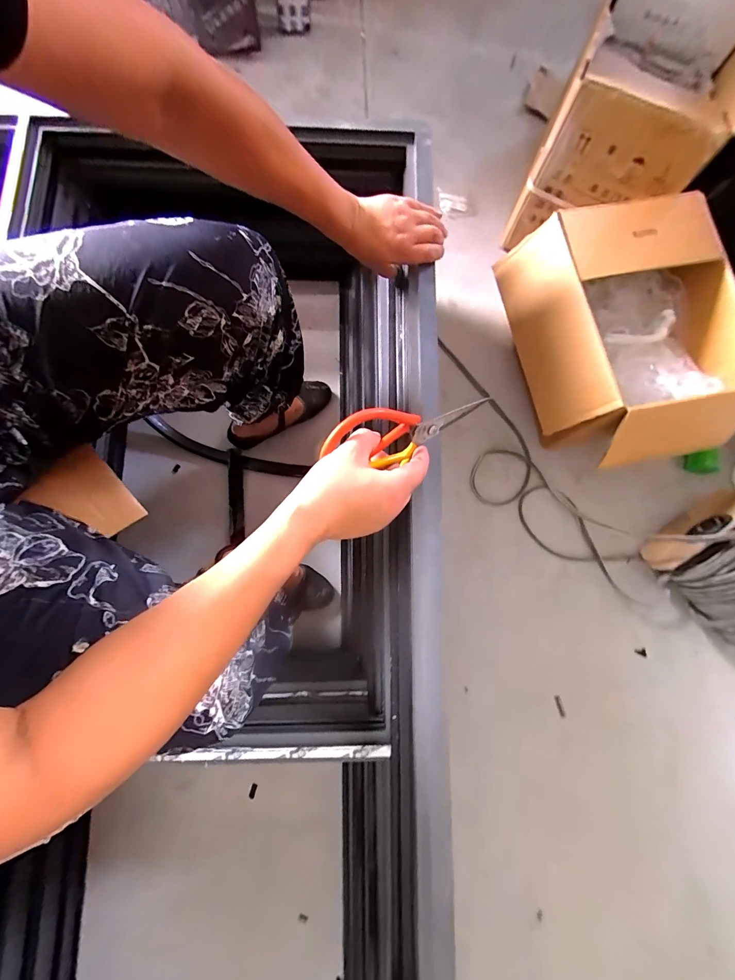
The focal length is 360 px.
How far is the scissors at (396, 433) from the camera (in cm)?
35.0
